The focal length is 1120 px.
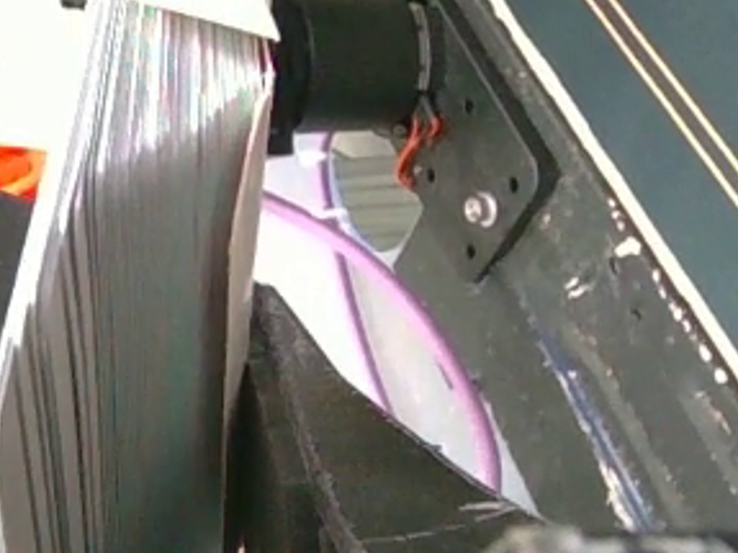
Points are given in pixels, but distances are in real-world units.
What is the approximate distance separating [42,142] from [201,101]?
321 millimetres

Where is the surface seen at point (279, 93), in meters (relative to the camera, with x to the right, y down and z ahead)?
(-0.036, -0.072, 0.435)

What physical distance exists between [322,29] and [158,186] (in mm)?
355

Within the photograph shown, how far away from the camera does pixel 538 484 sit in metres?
0.441

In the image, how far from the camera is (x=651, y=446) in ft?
1.282

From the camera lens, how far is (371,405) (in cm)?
10.2

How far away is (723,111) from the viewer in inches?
13.69

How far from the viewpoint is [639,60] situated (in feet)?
1.236

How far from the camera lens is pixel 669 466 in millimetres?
385

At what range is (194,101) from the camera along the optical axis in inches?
3.92

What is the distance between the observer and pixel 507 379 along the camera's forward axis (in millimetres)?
454

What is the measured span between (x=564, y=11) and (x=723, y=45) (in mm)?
74

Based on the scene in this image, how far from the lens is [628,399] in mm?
398

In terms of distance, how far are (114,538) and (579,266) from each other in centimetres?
33.5

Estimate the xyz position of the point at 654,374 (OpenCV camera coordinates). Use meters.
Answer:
(0.090, 0.030, 0.387)

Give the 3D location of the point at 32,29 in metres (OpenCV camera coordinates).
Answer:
(-0.125, -0.092, 0.397)

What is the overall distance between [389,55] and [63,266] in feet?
1.258

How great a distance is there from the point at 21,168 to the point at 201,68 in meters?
0.324
